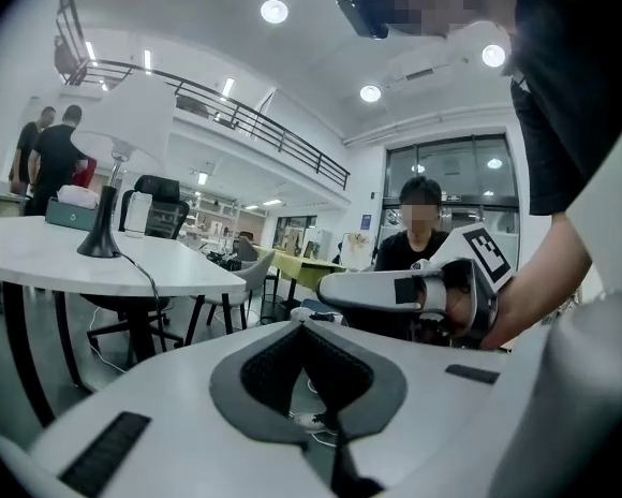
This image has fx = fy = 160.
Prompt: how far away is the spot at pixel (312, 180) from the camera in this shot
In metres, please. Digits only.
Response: 3.910

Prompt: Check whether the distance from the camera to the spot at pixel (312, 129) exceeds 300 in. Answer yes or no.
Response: no

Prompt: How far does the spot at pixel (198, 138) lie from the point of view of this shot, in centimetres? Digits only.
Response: 216.0

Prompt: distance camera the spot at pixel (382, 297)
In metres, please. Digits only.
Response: 0.113

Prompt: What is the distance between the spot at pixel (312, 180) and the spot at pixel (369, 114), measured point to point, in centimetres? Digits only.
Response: 288.5

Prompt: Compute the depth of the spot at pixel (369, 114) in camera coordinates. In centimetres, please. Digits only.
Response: 388.7

